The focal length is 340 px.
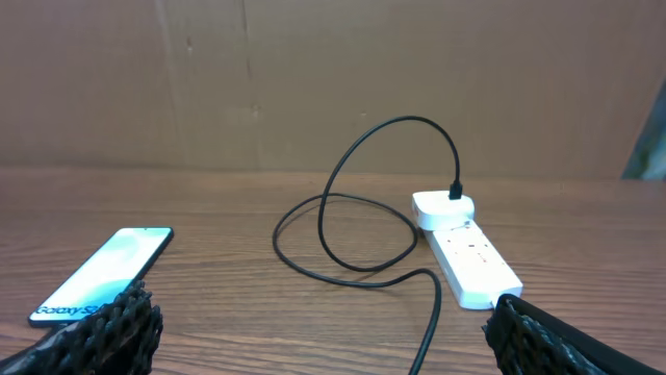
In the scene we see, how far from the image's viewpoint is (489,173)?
24.24 inches

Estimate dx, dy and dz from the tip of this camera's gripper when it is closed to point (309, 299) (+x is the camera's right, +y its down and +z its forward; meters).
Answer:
(-0.021, 0.081, 0.250)

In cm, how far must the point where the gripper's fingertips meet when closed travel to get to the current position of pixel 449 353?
24.0

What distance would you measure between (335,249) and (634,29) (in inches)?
21.51

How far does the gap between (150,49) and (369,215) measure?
1.513 ft

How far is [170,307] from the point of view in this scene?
1.106 ft

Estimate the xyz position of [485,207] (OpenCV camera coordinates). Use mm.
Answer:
(232, 33, 505)

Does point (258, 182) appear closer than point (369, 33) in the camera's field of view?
No

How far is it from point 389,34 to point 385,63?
0.139ft

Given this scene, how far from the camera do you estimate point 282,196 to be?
0.553 m

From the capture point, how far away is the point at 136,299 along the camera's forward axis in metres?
0.085

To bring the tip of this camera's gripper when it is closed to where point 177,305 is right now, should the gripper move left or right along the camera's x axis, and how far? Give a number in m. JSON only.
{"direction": "left", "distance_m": 0.154}

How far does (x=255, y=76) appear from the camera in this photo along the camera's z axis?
0.575 metres

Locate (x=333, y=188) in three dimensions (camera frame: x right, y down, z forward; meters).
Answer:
(0.006, 0.004, 0.578)

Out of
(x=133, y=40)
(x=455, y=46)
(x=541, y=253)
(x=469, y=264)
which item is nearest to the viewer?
(x=469, y=264)

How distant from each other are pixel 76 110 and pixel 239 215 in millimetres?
415

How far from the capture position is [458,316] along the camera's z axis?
0.319 metres

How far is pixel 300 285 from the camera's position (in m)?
0.363

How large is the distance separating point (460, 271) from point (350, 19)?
40.4 centimetres

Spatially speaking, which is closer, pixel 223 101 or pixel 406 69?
pixel 406 69

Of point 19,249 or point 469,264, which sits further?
point 19,249

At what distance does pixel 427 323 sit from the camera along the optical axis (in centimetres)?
31.3

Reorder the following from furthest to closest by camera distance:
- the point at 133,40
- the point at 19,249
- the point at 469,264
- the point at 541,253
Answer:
the point at 133,40 > the point at 19,249 > the point at 541,253 > the point at 469,264

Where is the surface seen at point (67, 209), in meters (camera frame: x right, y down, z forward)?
(-0.412, 0.038, 0.524)

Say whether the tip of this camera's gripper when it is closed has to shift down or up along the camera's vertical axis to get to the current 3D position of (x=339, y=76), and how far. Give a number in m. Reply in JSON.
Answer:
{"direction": "up", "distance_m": 0.217}

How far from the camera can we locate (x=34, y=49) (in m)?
0.589

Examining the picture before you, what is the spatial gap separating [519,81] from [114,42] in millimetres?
677
